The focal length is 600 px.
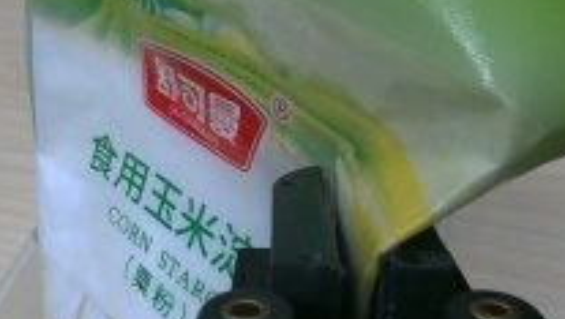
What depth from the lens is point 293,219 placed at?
89mm

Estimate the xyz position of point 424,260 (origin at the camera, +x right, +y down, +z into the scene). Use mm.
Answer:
(19, 14, 79)

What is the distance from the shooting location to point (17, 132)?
1.096 ft

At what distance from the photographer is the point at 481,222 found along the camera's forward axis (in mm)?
254

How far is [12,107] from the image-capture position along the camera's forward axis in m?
0.348

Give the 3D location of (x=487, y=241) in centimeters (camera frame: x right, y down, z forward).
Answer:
(8.6, 3.5, 24.8)

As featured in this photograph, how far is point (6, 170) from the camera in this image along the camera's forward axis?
31.6 cm

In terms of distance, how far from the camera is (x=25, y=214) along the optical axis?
295 millimetres

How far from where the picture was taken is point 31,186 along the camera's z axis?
12.03 inches

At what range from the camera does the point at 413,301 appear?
0.254 feet
